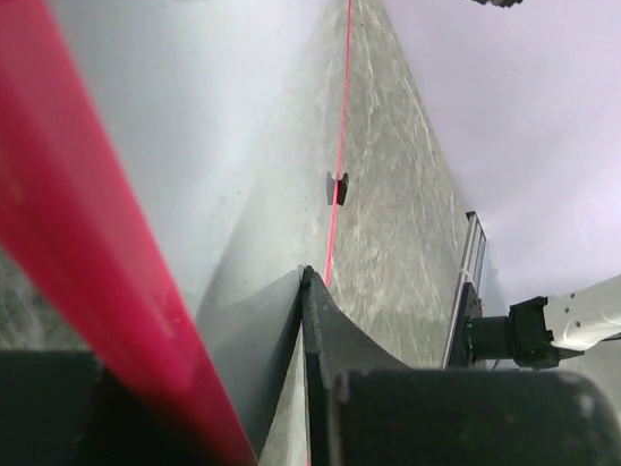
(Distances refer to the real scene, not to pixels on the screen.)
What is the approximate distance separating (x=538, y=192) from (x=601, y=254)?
0.576 feet

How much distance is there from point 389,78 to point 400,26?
158 millimetres

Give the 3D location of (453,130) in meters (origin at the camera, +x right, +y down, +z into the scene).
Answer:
(0.257, -0.183, 0.793)

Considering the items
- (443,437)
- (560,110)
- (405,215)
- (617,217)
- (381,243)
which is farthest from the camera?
(617,217)

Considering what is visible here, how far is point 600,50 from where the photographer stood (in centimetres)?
64.3

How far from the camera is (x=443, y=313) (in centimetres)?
63.7

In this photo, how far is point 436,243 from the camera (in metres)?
0.663

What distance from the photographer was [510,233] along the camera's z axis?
875mm

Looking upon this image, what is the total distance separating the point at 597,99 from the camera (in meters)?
0.681

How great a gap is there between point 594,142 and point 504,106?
153 millimetres

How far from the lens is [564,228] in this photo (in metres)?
0.827

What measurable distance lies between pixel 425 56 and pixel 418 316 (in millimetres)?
440

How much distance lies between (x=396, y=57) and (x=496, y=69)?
17.5 cm

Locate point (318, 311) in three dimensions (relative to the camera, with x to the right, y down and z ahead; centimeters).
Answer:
(0.2, 1.8, 10.4)

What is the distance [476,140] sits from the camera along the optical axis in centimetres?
78.8

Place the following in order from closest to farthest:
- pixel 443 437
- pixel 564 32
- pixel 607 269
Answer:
pixel 443 437 → pixel 564 32 → pixel 607 269

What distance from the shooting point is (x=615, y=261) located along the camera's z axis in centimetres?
82.8

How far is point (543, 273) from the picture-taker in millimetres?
903

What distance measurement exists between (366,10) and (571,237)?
0.566 m

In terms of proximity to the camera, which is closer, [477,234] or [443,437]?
[443,437]

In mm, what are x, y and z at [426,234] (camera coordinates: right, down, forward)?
(165, 1, 634)

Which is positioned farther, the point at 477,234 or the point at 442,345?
the point at 477,234

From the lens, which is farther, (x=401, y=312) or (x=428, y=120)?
(x=428, y=120)
